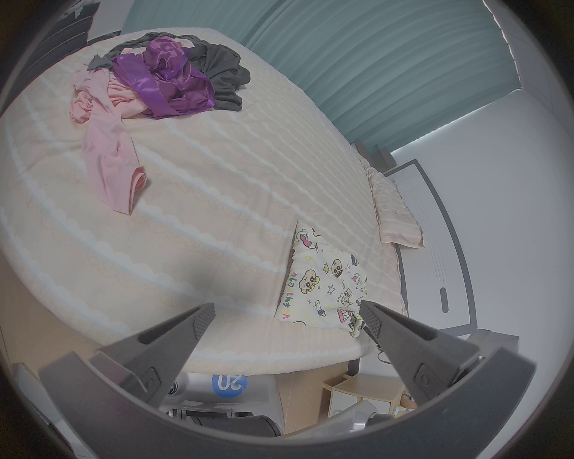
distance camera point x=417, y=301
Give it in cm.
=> Maybe 73.5 cm.
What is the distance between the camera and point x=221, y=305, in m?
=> 0.194 m, roughly.
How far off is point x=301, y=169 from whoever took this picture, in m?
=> 0.451 m from the camera.
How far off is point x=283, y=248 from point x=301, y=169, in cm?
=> Approximately 26.9 cm.
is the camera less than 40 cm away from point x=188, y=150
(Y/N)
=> Y
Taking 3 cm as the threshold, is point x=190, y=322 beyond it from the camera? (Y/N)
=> Y
